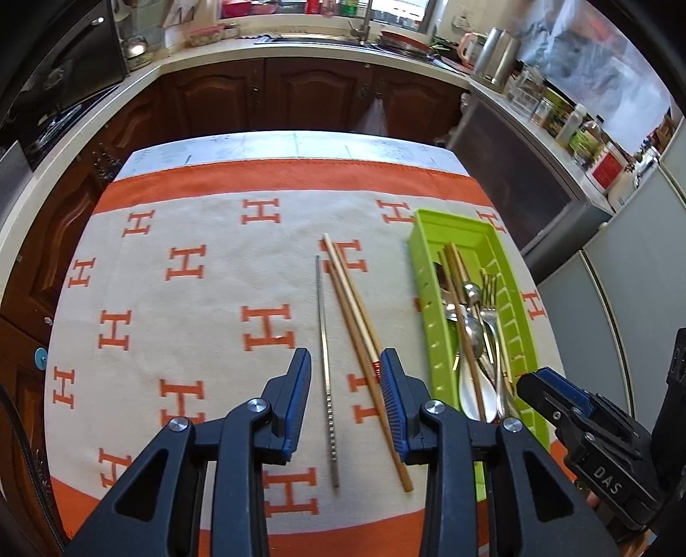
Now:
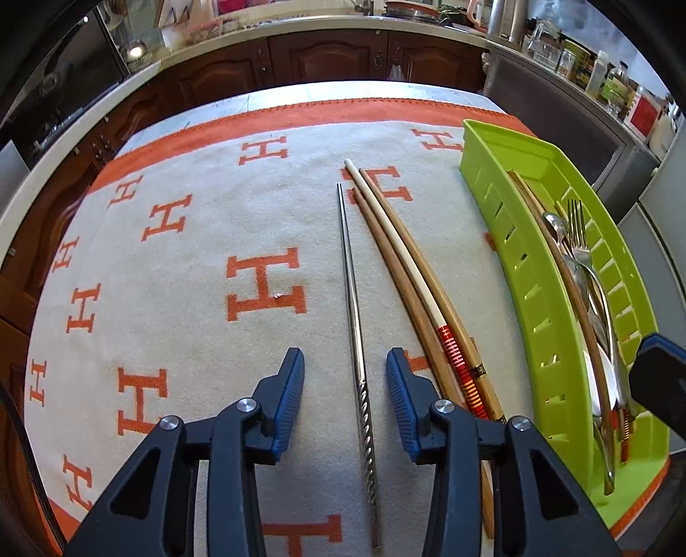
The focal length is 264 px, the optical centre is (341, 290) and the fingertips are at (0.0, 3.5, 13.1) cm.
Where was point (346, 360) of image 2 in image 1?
[318, 378]
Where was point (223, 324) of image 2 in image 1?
[242, 353]
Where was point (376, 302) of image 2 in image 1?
[337, 344]
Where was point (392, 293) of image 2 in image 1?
[347, 339]
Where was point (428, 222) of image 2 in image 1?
[376, 289]
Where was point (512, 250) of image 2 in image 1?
[428, 315]
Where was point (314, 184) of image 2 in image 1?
[299, 253]
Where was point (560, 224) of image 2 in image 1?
[476, 291]
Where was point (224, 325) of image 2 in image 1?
[243, 354]
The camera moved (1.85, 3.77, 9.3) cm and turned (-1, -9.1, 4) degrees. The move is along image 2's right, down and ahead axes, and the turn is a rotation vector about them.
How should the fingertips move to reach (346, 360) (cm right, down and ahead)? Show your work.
Match in image 1: (318, 378)
Lens distortion: too large to triangulate
Estimated depth: about 12.8 cm
Right of the camera = (x - centre x) * depth / focal length = (346 - 341) * 12.8 / 264 = 0.2 cm
Down from the camera = (y - centre y) * depth / focal length = (360 - 290) * 12.8 / 264 = 3.4 cm
From the fingertips = (right, down, depth) - fingertips = (0.2, 3.4, 12.8) - (0.0, 3.5, 13.1) = (0.2, -0.1, -0.3) cm
Is that point where the fingertips would close? yes
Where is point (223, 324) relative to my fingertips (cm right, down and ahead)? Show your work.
Match in image 1: (242, 353)
Lens distortion: small
With the camera's turn undone = (242, 353) rotated by (1, 9.1, -4) degrees = (292, 351)
Disparity in x = 292 - 223 = 69 px
Pixels from centre = 292 - 341 = -49 px
Depth = (focal length * move right - pixels from centre * move ahead) / disparity = (264 * 1.85 - (-49) * 9.3) / 69 = (488.4 - (-455.7)) / 69 = 944.1 / 69 = 13.7 cm
Right of the camera: about -6.6 cm
Down from the camera: about 1.9 cm
From the fingertips = (right, down, depth) - fingertips = (-6.6, 1.9, 13.7) - (0.0, 3.5, 13.1) = (-6.6, -1.6, 0.6) cm
Is that point where the fingertips would close? no
